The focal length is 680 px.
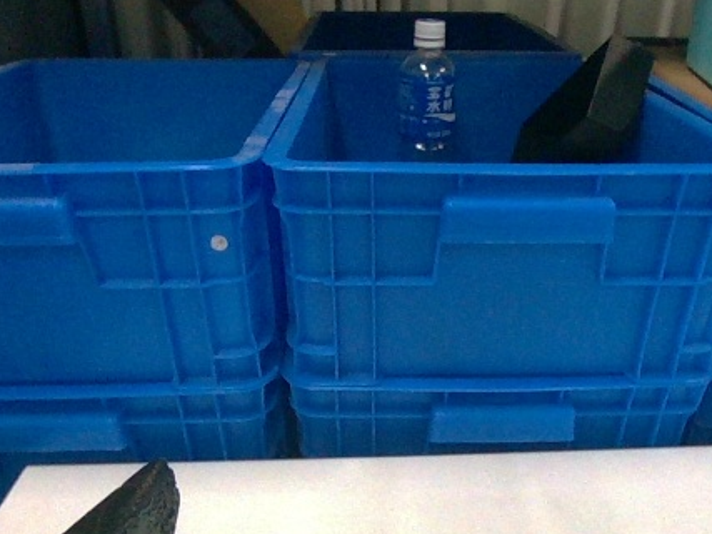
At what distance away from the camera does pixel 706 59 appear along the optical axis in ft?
2.022

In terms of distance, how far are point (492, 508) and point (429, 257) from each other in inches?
6.67

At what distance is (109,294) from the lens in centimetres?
44.0

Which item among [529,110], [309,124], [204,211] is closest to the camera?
[204,211]

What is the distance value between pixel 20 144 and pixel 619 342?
0.617 metres

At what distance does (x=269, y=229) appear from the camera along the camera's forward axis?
0.457 meters

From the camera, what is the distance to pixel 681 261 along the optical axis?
1.394ft

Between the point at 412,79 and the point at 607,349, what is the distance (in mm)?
367

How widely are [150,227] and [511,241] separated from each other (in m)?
0.217

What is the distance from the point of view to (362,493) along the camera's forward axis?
17.39 inches

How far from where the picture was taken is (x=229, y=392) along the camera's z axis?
0.465 meters

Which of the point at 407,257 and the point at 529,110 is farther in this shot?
the point at 529,110

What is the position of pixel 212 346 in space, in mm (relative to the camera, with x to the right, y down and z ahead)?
(-95, 53, 452)

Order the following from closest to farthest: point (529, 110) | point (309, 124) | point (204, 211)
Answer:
point (204, 211) → point (309, 124) → point (529, 110)

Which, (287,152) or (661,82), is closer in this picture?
(287,152)

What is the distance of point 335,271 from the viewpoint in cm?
43.6

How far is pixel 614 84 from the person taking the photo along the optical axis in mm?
592

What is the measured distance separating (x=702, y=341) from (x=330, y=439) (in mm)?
278

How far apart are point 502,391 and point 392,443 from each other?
3.71 inches

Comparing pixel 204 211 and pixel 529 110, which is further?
pixel 529 110

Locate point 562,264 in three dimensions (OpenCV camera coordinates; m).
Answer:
(0.132, -0.002, 0.425)

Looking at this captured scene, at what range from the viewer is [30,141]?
74.8 cm

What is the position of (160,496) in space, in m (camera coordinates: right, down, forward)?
(-0.028, 0.032, 0.094)
